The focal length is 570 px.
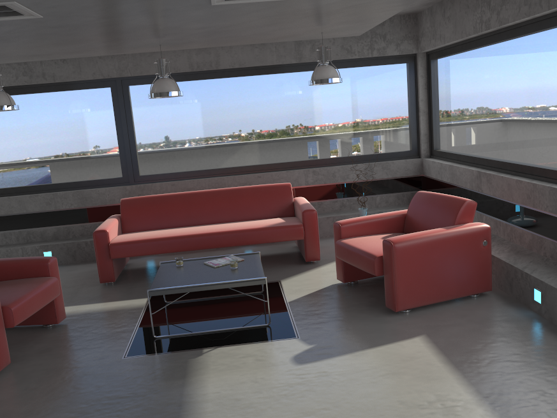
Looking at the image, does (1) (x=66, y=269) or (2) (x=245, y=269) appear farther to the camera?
(1) (x=66, y=269)

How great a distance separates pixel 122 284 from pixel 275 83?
3.54 m

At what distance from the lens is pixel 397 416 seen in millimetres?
3329

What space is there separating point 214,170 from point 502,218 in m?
3.99

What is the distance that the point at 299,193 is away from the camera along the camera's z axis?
8.22m

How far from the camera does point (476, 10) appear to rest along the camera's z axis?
20.2ft

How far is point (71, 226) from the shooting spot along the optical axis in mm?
7989

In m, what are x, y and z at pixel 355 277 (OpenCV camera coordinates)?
(0.79, 0.70, 5.82)

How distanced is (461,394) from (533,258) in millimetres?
2184

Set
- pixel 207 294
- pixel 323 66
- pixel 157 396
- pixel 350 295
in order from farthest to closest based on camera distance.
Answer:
pixel 323 66, pixel 207 294, pixel 350 295, pixel 157 396

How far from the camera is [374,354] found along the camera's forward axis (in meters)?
4.18

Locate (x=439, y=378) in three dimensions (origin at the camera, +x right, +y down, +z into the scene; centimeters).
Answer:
(107, 112, 374)

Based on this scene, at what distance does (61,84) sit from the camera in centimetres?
775

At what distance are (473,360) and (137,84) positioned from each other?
5825 mm

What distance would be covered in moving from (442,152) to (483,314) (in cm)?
355

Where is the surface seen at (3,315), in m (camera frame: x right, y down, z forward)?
(-2.16, 0.84, 4.41)

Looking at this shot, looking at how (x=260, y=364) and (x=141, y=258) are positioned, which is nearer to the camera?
(x=260, y=364)

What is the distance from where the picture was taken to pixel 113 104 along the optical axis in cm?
787

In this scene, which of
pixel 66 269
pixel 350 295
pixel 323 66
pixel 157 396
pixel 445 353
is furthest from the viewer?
pixel 66 269

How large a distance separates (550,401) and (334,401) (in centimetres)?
128

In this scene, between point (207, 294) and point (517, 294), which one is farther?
point (207, 294)

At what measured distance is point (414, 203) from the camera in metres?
5.83

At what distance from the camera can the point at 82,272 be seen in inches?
285
